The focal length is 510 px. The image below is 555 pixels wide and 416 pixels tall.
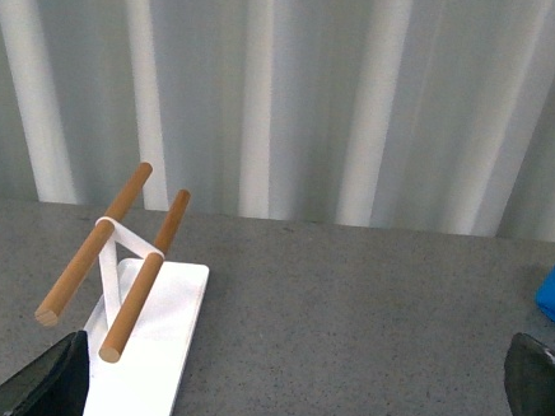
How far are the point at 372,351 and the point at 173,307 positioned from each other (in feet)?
0.671

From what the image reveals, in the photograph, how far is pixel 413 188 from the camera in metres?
0.696

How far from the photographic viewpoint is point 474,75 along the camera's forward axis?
2.091ft

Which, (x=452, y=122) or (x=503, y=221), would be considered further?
(x=503, y=221)

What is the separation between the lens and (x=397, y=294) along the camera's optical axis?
0.584m

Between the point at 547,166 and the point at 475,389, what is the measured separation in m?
0.370

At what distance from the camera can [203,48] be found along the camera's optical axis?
0.622 meters

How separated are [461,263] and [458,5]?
307 mm

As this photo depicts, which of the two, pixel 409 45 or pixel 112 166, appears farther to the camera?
pixel 112 166

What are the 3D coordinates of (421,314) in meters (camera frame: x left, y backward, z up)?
(-0.156, -0.552, -0.116)

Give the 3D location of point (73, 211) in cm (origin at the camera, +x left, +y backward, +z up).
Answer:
(28.7, -69.9, -0.5)

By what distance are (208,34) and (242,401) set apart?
421 mm

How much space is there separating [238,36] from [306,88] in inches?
4.01

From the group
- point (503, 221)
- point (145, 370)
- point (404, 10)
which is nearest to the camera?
point (145, 370)

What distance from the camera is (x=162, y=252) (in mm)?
418

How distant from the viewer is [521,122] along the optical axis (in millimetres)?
639

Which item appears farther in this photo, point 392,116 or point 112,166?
point 112,166

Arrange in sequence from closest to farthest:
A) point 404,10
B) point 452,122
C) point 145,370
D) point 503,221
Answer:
point 145,370, point 404,10, point 452,122, point 503,221

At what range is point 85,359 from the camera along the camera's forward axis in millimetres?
96

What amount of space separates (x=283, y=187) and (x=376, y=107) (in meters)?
0.156

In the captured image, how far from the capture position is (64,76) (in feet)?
2.082

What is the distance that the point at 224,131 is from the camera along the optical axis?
0.666 m

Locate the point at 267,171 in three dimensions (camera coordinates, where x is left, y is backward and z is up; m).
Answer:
(0.013, -0.674, 0.048)
